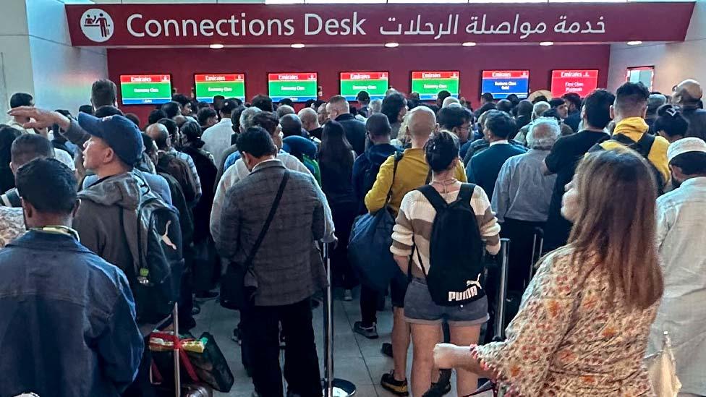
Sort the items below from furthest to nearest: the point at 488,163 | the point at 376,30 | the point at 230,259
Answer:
the point at 376,30
the point at 488,163
the point at 230,259

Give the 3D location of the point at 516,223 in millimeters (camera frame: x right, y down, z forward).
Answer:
(1202, 187, 4125)

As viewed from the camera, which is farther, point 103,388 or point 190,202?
point 190,202

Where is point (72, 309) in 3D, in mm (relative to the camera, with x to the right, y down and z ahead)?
(-902, 358, 1802)

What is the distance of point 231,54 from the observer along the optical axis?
39.5 ft

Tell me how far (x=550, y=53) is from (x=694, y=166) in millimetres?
10840

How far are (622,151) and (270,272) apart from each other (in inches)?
76.6

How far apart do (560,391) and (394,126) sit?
3939 mm

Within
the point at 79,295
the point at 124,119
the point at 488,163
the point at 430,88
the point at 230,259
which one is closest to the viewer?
the point at 79,295

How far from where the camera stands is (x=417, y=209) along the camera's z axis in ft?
9.25

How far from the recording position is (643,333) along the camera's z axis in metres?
1.62

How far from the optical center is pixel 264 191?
9.75 ft

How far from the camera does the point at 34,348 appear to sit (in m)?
1.82

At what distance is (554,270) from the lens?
5.24 ft

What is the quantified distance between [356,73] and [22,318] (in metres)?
11.0

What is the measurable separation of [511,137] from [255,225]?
8.72 feet

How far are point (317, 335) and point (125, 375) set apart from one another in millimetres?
2667

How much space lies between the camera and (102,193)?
237cm

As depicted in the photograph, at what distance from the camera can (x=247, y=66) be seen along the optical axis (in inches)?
478

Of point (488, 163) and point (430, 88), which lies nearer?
point (488, 163)

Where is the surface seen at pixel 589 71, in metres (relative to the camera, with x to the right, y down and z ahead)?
(5.49, -2.94, 13.02)

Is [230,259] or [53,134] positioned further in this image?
[53,134]

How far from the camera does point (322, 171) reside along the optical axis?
15.6ft
